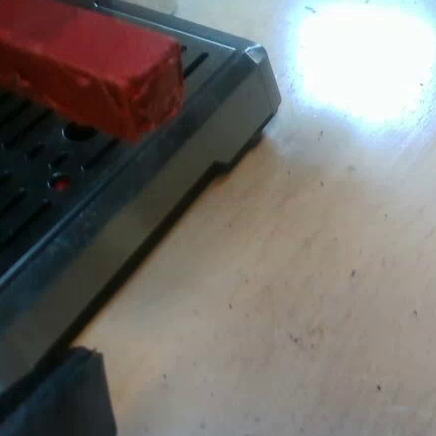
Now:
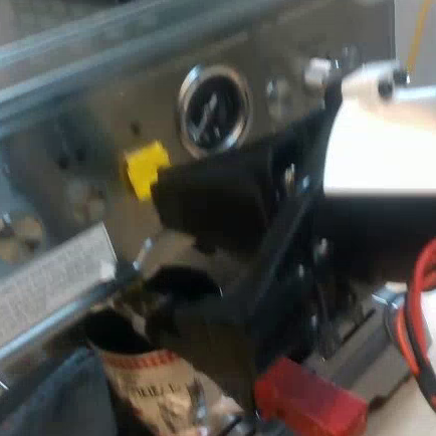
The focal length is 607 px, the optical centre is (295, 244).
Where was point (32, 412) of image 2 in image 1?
on the gripper
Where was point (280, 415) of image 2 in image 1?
[24, 79]
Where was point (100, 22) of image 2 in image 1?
out of view
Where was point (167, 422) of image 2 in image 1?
out of view
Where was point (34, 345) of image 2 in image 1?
out of view
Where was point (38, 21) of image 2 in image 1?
out of view
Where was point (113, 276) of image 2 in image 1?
out of view
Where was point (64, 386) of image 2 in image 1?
on the gripper
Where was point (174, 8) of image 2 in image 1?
out of view
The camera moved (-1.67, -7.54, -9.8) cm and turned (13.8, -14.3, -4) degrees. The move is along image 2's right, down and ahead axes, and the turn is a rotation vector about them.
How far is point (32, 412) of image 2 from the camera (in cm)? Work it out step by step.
Same point in image 1: it moves with the camera, so can't triangulate
Depth by eye ≈ 9.6 cm
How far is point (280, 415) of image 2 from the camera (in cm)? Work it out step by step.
Same point in image 1: (24, 79)
Lens distortion: small
Without the rotation = (24, 79) rotated by (-13.8, 14.3, 4) degrees = (203, 224)
Shift in y = 224 - 415 = -191 px
Pixels from centre = 224 - 244 = -20 px
Depth = (focal length · move down - pixels from centre · move ahead) / shift = (607 · (-7.54) - (-20) · (-9.8)) / (-191) = (-4576.78 - 196) / (-191) = -4772.78 / (-191) = 25.0 cm
